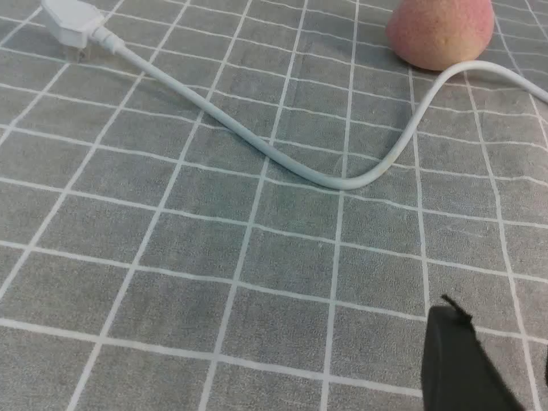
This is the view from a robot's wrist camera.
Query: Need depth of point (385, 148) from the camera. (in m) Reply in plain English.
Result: Seen from the camera, point (385, 148) lies at a depth of 0.324 m.
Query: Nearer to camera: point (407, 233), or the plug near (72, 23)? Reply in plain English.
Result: Between point (407, 233) and the plug near (72, 23), the lens is nearest to point (407, 233).
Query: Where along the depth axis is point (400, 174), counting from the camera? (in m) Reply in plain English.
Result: The z-distance from the camera to point (400, 174) is 0.308 m.
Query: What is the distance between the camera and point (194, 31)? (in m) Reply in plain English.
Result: The camera depth at point (194, 31) is 0.381 m.
